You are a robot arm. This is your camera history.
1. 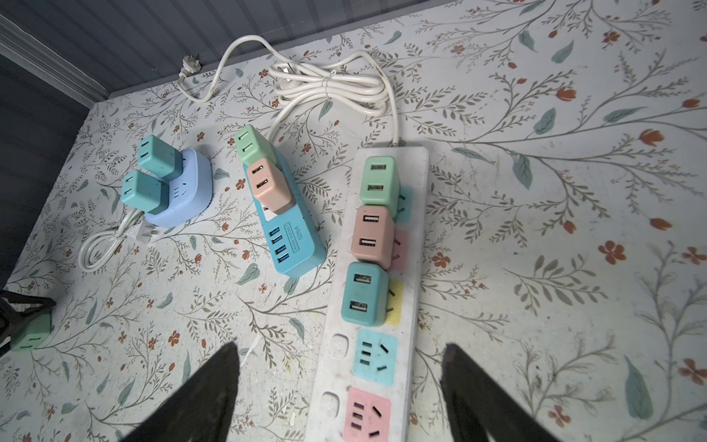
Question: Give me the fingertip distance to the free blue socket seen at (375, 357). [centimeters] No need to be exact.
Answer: 13 centimetres

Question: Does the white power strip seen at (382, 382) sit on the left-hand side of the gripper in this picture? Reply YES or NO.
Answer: NO

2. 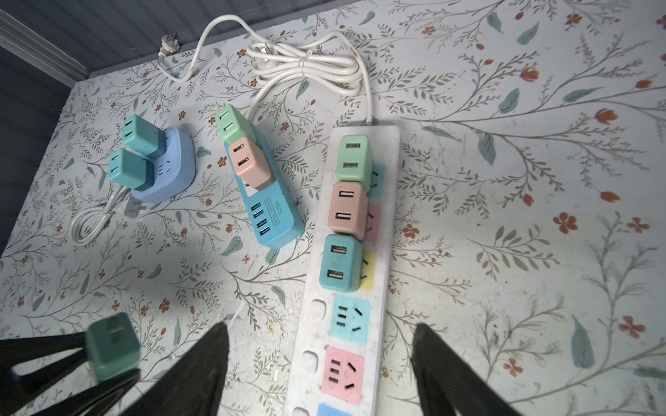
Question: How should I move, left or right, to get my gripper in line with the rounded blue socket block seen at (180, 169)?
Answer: left

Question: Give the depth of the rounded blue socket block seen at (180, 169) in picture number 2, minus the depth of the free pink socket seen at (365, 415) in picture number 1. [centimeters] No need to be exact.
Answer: 14 centimetres

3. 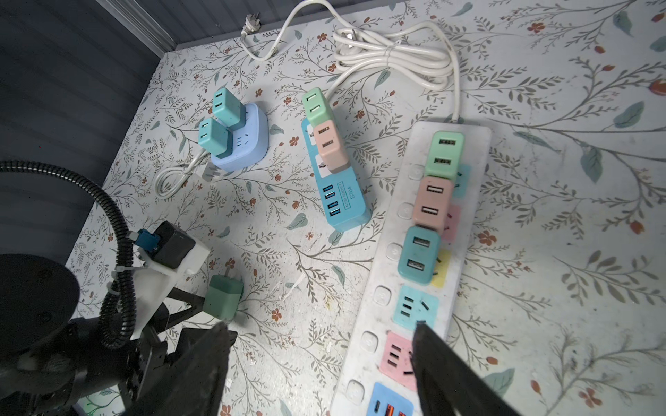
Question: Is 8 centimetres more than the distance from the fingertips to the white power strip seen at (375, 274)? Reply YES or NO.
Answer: NO

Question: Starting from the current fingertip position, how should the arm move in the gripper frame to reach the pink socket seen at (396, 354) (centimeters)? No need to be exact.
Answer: right by 7 centimetres; down by 12 centimetres; forward by 7 centimetres

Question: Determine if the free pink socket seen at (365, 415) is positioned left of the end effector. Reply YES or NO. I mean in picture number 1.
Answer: NO

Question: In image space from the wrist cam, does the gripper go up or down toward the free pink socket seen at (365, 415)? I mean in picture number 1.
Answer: down

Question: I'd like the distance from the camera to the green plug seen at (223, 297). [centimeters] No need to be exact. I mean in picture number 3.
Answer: 31 centimetres

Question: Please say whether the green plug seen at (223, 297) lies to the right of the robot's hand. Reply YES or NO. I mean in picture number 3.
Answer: NO

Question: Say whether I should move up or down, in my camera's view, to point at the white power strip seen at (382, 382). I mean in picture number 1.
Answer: down

